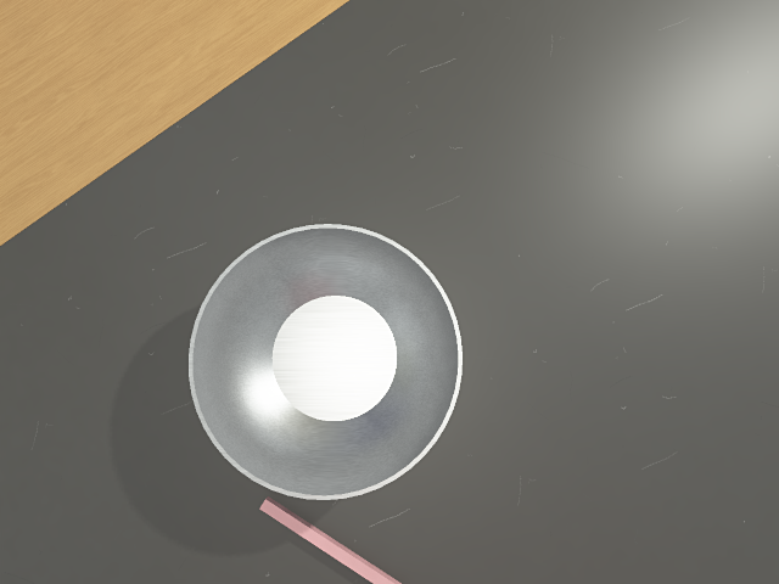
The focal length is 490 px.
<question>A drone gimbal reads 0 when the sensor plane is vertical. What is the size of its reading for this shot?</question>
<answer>82°</answer>
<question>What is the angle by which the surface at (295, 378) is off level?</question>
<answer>0°</answer>
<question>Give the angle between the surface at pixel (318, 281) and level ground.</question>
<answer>38°</answer>
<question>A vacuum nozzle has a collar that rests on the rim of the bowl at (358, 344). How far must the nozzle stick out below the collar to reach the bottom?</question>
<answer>2.3 in</answer>
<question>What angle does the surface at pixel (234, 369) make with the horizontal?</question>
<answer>48°</answer>
